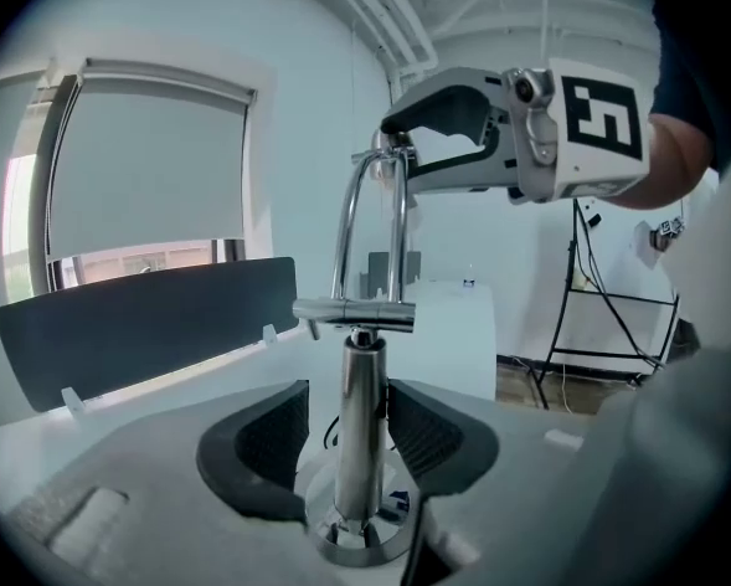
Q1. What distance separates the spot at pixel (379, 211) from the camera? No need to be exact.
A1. Approx. 1.19 m

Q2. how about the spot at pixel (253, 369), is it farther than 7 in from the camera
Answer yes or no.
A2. Yes

